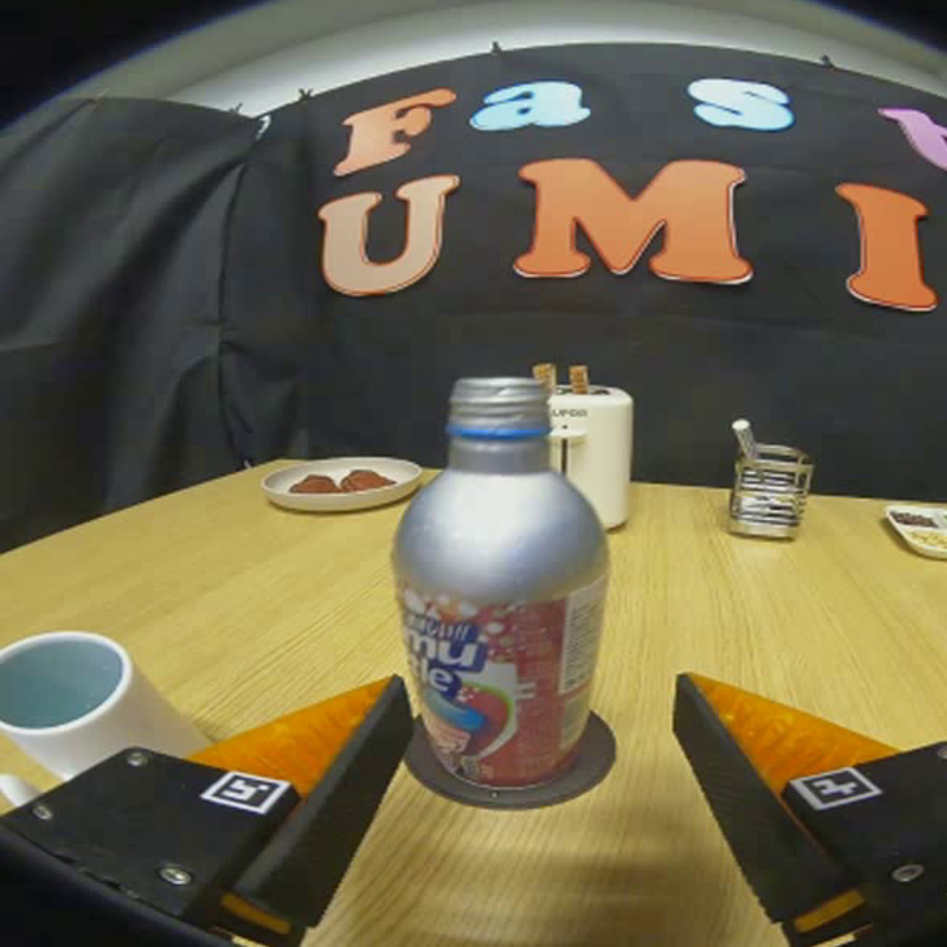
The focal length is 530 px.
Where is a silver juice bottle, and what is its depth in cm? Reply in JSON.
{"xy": [503, 538], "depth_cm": 16.1}
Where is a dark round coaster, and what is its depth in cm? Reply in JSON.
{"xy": [596, 747], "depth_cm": 24.7}
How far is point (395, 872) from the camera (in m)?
0.160
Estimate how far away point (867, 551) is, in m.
0.492
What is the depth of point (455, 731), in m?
0.193
